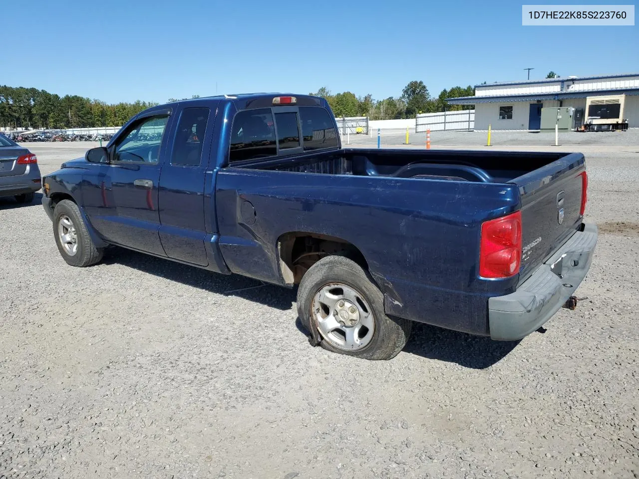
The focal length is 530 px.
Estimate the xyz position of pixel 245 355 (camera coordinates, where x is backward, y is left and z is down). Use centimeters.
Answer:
(-414, 58, 91)

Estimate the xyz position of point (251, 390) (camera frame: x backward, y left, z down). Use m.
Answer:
(-3.63, 0.46, 1.03)

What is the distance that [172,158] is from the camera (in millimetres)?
4941

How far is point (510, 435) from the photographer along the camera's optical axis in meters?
3.05

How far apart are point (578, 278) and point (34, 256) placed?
21.8 ft

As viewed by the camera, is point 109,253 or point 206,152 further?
point 109,253

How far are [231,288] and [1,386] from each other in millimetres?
2326

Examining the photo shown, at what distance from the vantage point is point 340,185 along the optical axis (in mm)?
3672

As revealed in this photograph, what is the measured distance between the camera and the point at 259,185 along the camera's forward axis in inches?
163

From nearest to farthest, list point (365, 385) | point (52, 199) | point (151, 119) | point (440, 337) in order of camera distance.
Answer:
point (365, 385) < point (440, 337) < point (151, 119) < point (52, 199)

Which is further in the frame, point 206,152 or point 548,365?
point 206,152

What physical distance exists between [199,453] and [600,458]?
2176mm

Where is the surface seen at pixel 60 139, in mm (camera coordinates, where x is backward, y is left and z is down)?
(-58906, 28717, -11105)

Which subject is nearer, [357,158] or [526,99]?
[357,158]

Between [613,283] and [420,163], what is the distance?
7.47ft

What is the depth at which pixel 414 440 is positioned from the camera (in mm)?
3051

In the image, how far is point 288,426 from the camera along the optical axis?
3.22 m

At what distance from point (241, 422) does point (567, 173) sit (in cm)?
292

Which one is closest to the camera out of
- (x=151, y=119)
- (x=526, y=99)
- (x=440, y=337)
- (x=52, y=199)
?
(x=440, y=337)

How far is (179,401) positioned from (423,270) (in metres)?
1.82

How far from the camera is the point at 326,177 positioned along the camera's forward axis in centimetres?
377

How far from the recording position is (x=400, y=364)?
3916 millimetres

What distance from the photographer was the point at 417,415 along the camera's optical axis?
328 centimetres
